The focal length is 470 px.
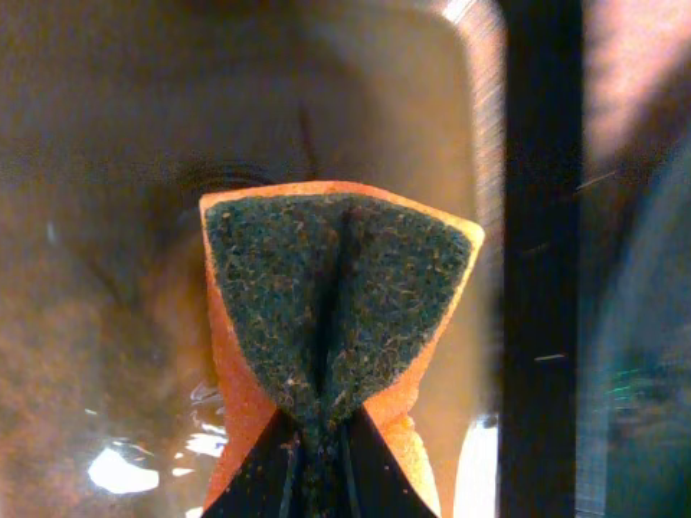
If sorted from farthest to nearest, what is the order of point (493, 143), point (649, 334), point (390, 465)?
point (649, 334), point (493, 143), point (390, 465)

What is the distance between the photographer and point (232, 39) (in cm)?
13.4

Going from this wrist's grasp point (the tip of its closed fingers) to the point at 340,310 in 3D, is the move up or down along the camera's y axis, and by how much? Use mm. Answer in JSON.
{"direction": "up", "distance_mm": 25}

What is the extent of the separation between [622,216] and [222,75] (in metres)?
0.148

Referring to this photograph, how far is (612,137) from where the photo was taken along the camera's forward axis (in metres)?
0.175

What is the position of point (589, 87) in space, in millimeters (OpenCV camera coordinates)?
(86, -61, 171)

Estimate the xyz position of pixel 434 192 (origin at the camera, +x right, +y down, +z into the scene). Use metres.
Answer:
(0.029, -0.022, 0.155)

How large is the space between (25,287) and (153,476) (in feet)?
0.217

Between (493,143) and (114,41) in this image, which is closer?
(114,41)

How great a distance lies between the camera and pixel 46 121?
0.399ft

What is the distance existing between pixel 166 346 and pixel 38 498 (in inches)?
2.18

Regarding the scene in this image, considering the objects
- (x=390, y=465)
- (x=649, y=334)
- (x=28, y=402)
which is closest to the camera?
(x=390, y=465)

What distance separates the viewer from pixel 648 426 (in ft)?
0.610

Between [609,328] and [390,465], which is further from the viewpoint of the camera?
[609,328]

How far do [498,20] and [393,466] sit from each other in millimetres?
149

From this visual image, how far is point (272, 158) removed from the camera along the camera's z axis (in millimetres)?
140

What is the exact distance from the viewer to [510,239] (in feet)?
0.532

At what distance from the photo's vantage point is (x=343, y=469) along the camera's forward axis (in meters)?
0.070

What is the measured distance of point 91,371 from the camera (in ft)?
0.421

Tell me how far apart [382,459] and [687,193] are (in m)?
0.178

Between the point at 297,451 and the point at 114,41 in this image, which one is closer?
the point at 297,451

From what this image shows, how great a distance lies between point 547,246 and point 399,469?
12.2 centimetres

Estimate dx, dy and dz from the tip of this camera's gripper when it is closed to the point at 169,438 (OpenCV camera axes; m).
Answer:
(-0.046, 0.019, 0.041)

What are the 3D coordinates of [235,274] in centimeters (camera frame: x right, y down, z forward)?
(-2.0, 0.3, 8.2)

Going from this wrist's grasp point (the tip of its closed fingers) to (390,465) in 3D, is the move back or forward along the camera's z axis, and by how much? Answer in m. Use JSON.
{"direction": "back", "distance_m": 0.028}

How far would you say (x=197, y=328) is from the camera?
13.6 cm

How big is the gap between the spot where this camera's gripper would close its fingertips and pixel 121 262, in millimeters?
74
